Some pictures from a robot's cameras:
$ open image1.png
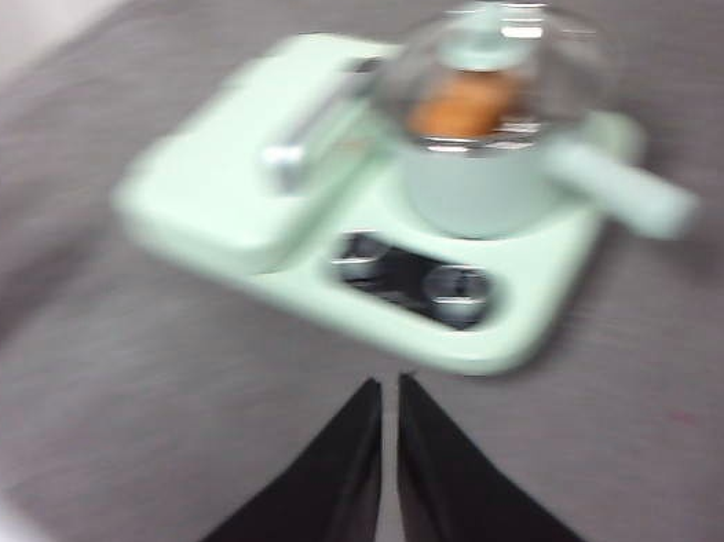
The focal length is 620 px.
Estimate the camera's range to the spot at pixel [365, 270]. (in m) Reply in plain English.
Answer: The estimated depth of the spot at pixel [365, 270] from the camera is 0.434 m.
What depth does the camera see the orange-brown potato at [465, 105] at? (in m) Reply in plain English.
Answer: As far as I can tell, the orange-brown potato at [465, 105] is 0.412 m from the camera.
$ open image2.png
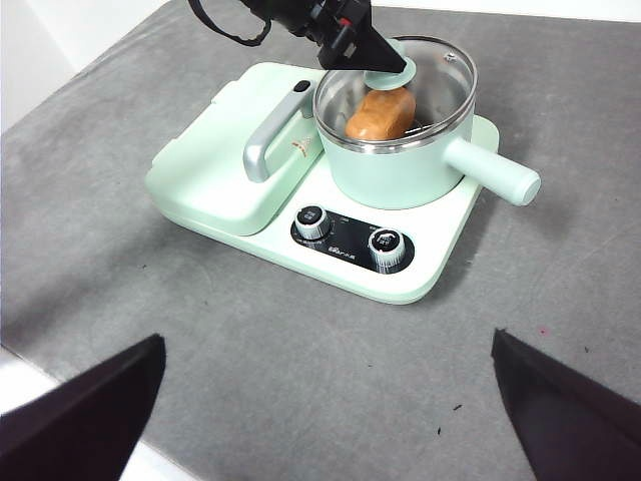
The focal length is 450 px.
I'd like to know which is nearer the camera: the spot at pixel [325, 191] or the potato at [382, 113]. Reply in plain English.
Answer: Between the spot at pixel [325, 191] and the potato at [382, 113], the one more in the foreground is the potato at [382, 113].
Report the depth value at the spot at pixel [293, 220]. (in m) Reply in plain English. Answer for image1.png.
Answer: The spot at pixel [293, 220] lies at roughly 0.455 m from the camera.
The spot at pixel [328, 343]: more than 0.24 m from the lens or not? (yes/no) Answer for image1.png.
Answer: yes
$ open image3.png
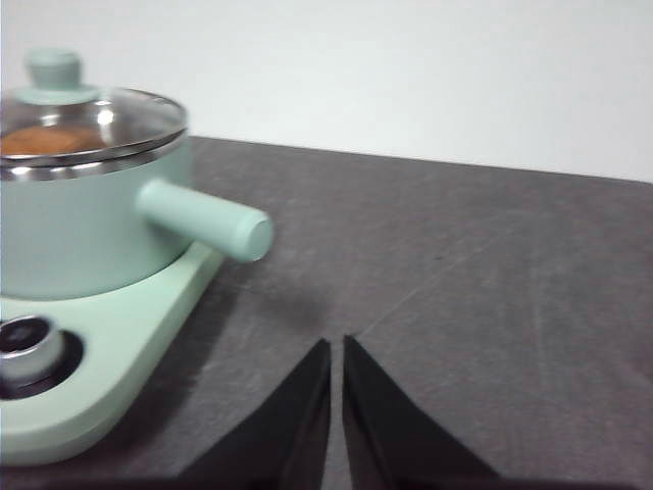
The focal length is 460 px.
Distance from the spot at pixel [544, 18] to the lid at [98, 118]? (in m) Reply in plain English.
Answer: The distance separating the lid at [98, 118] and the spot at pixel [544, 18] is roughly 0.575 m.
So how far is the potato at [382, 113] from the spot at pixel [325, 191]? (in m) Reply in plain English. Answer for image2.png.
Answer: The 3D distance between the potato at [382, 113] and the spot at pixel [325, 191] comes to 0.112 m.
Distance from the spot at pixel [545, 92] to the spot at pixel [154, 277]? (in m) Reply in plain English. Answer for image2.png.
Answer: The distance separating the spot at pixel [154, 277] and the spot at pixel [545, 92] is roughly 0.557 m.
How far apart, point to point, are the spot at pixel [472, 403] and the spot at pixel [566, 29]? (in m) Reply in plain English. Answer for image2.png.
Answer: The real-world distance between the spot at pixel [472, 403] and the spot at pixel [566, 29] is approximately 0.588 m.
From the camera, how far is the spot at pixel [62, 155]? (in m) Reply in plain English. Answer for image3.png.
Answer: Looking through the camera, the spot at pixel [62, 155] is about 0.248 m away.
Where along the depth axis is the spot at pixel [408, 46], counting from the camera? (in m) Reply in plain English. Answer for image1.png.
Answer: The estimated depth of the spot at pixel [408, 46] from the camera is 0.441 m.
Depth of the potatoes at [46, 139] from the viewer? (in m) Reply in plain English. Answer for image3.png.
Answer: The z-distance from the camera to the potatoes at [46, 139] is 0.286 m.
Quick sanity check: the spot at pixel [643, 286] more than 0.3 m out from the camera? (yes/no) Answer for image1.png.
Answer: yes
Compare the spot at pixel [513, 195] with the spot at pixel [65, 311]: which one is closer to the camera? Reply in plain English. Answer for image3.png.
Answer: Measured from the camera, the closer of the spot at pixel [513, 195] and the spot at pixel [65, 311] is the spot at pixel [65, 311].
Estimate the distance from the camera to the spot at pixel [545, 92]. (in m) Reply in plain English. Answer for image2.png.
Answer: The spot at pixel [545, 92] has a depth from the camera of 0.606 m.
